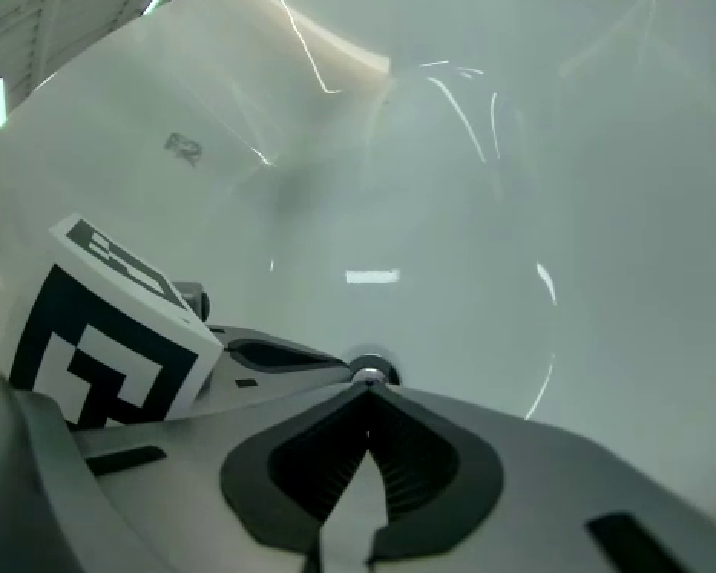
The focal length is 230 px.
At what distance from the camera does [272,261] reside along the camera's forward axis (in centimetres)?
34.1

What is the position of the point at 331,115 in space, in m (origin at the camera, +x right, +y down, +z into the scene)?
(-0.061, -0.379, 0.441)

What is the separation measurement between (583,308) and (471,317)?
95mm

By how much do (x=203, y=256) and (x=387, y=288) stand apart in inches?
9.95

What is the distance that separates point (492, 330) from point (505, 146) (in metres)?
0.209

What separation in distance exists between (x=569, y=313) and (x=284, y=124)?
1.871 ft

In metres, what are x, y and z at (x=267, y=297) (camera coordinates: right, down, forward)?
(-0.128, 0.017, 0.318)

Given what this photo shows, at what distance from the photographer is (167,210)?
0.255m

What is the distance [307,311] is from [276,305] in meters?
0.055

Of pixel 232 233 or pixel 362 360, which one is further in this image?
pixel 232 233

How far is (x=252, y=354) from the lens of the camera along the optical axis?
151mm

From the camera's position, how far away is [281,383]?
130 millimetres

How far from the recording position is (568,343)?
0.455 ft

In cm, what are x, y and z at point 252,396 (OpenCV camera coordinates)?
(-5.6, 5.9, 11.3)

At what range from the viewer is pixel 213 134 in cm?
31.1

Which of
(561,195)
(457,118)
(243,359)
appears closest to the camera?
(243,359)

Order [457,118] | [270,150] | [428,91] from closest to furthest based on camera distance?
1. [457,118]
2. [428,91]
3. [270,150]

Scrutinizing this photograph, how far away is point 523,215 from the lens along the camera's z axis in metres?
0.185

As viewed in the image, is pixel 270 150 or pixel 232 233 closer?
pixel 232 233

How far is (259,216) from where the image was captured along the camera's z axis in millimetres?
361

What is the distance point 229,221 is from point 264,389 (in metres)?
0.294

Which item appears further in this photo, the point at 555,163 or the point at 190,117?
the point at 190,117

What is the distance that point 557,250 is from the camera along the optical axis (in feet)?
0.531
